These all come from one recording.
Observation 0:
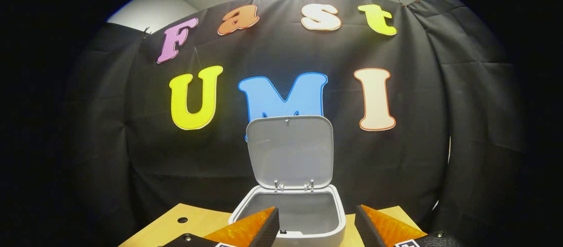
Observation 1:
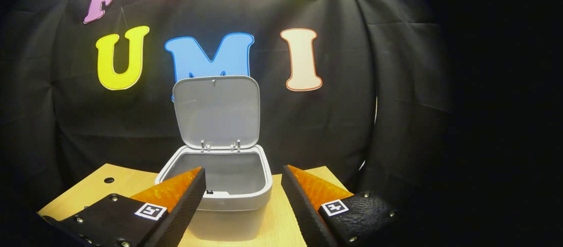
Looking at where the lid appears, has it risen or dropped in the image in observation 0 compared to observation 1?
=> dropped
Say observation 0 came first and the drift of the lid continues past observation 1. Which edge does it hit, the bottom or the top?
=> the top
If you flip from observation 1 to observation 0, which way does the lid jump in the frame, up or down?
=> down
